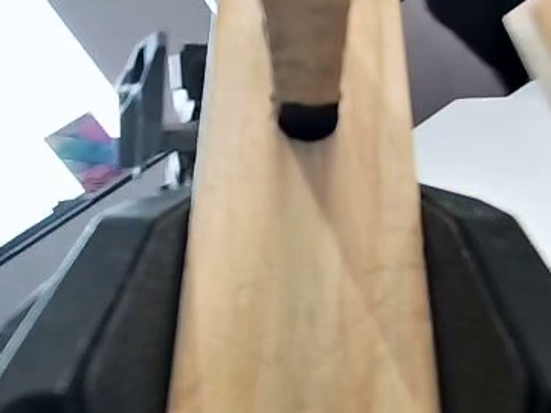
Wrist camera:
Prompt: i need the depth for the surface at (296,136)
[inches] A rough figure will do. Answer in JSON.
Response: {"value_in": 3}

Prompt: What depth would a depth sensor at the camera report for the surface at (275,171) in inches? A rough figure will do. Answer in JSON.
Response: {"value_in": 3}

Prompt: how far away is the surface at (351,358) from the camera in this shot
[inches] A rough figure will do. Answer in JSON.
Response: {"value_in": 3}

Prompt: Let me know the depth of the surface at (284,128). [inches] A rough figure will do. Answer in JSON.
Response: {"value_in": 3}

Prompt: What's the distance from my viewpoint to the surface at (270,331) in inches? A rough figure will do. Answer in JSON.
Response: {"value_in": 3}

